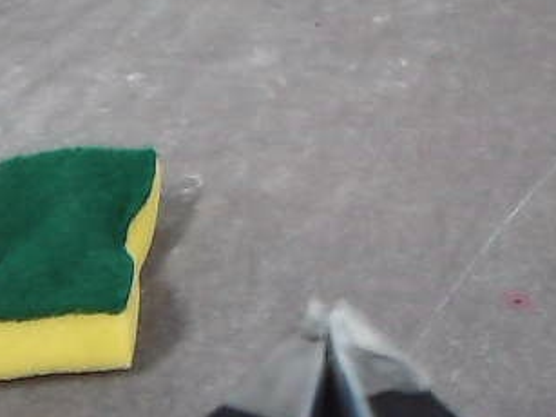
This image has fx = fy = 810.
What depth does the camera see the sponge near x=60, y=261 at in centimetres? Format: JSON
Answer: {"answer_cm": 29.4}
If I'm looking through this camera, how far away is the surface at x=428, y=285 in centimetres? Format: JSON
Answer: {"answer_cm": 31.6}
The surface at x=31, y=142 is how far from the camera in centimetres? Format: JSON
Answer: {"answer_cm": 43.4}
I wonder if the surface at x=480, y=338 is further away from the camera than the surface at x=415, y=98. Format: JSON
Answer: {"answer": false}
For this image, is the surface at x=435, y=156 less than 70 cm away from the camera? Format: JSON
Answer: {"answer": true}
